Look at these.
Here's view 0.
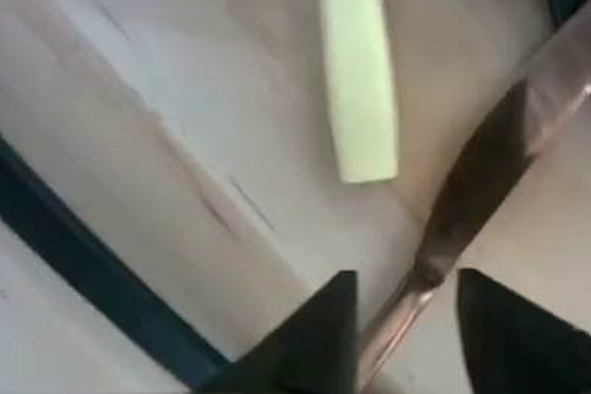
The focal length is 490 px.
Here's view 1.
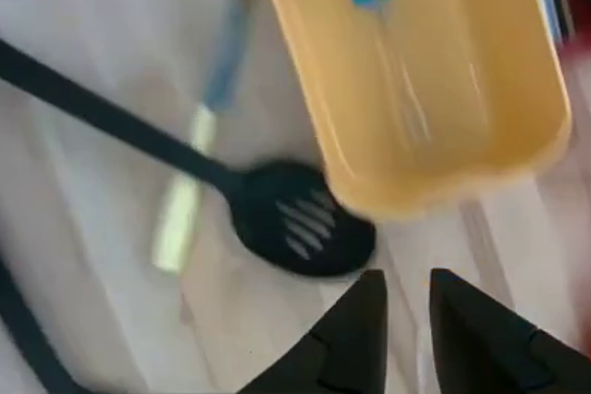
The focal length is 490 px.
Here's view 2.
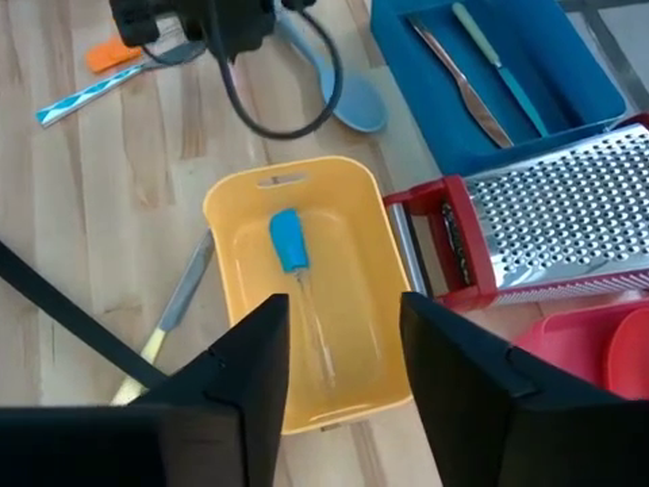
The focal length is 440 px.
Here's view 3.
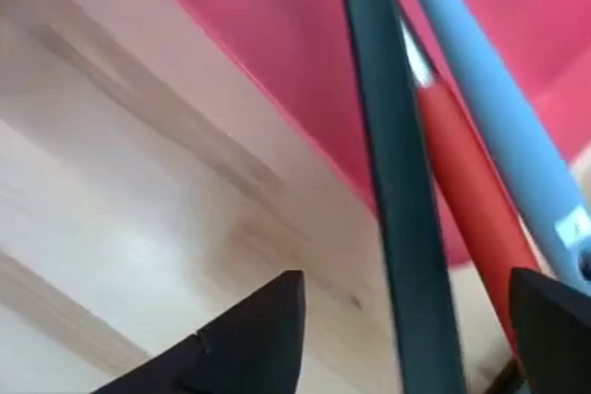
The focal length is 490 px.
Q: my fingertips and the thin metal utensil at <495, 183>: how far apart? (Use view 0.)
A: Distance is 51 millimetres.
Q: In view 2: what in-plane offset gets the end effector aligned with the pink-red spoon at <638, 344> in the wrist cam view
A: Move 282 millimetres to the right and 169 millimetres down.
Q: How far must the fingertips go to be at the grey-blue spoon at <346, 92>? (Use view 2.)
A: I'd put it at 412 millimetres.
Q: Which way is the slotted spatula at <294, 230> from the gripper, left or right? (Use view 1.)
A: Hmm, left.
